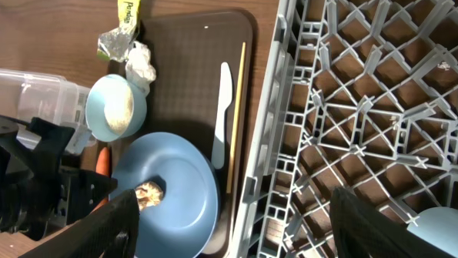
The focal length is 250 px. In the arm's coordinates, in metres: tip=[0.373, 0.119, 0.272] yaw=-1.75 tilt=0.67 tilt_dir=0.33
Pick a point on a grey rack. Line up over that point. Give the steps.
Grey rack: pixel (271, 238)
Where the gripper would land: (309, 170)
Error right in the image ~ -0.056 m
Error up in the image ~ -0.096 m
Image right, in the arm's axes = (cos(yaw), sin(yaw)) = (cos(-1.75), sin(-1.75)) = (-0.178, -0.984)
Image up, in the arm's axes = (-sin(yaw), cos(yaw)) = (0.984, -0.178)
Move = error right * image right + error up * image up = -0.056 * (-0.178, -0.984) + (-0.096) * (0.984, -0.178) = (-0.084, 0.072) m
New position = tip + move = (0.373, 0.119) + (-0.084, 0.072) = (0.289, 0.191) m
Length of the move = sqrt((-0.084)**2 + 0.072**2) = 0.111 m
Lined up to begin with (within 0.02 m)? 0.111 >= 0.02, so no
